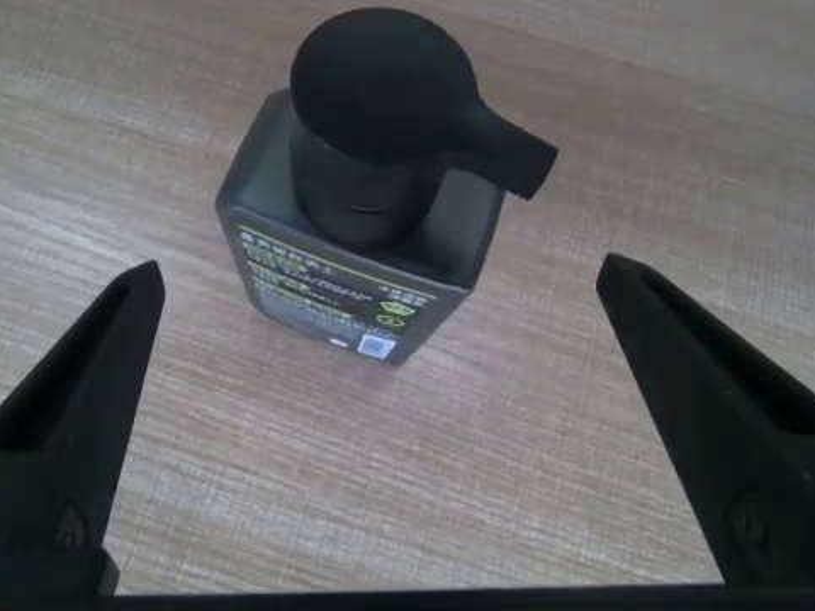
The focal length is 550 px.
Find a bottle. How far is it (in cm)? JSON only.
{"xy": [381, 160], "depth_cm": 8.7}
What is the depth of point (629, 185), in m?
0.231
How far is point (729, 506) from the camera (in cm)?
7.9
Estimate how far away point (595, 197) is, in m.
0.228
